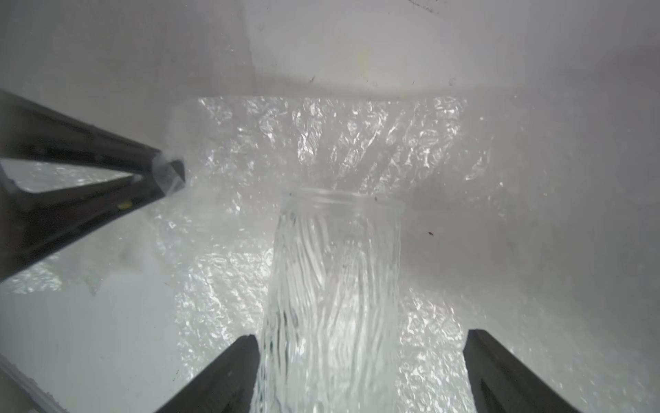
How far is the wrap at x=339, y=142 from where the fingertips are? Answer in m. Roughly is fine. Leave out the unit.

0.11

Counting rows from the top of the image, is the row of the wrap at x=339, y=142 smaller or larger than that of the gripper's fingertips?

smaller

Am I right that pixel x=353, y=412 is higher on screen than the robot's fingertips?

no

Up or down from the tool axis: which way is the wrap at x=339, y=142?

up

